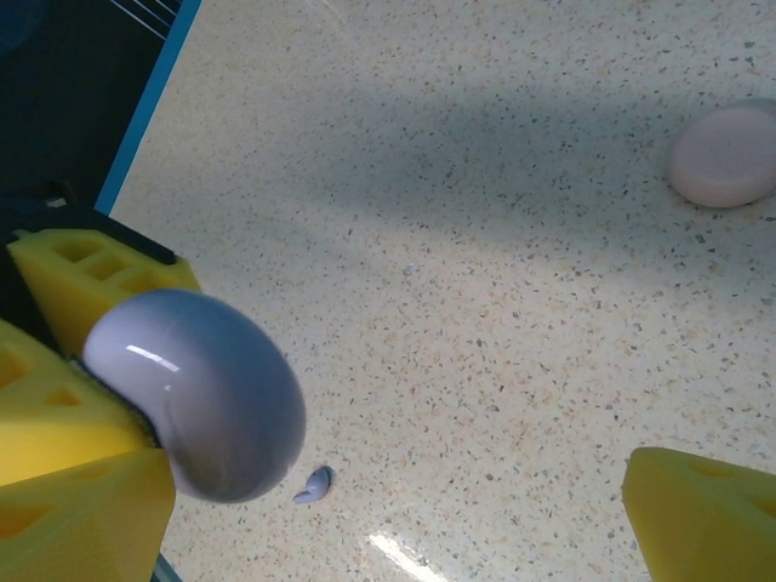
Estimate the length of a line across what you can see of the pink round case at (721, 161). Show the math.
Real size ≈ 4.9 cm
Edges: (721, 107), (721, 207)
Apparent size = 207 - 107 = 100 px
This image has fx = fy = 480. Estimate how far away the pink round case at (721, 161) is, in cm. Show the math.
Distance from the camera = focal length × real size / apparent size = 480 × 4.9 / 100 = 23.5 cm
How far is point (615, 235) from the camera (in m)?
0.25
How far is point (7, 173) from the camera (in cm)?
56.7
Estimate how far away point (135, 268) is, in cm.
11.7
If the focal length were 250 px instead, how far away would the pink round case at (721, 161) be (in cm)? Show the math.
Distance from the camera = focal length × real size / apparent size = 250 × 4.9 / 100 = 12.2 cm
